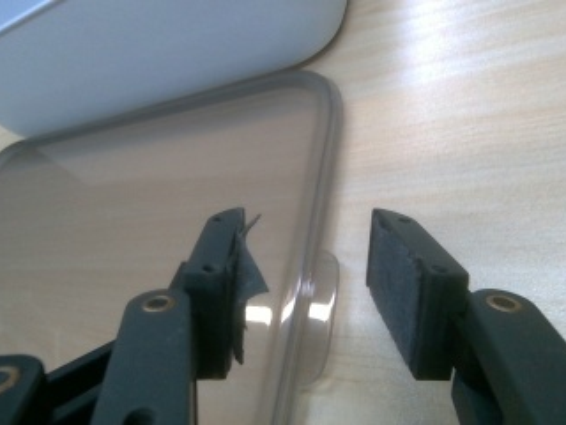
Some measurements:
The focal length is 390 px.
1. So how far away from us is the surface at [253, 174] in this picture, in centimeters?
18.5 centimeters
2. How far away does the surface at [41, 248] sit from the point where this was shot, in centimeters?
23.8 centimeters
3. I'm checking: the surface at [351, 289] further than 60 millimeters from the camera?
yes
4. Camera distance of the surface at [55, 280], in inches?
8.5 inches
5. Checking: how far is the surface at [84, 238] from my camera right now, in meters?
0.223 meters
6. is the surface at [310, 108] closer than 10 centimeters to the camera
no
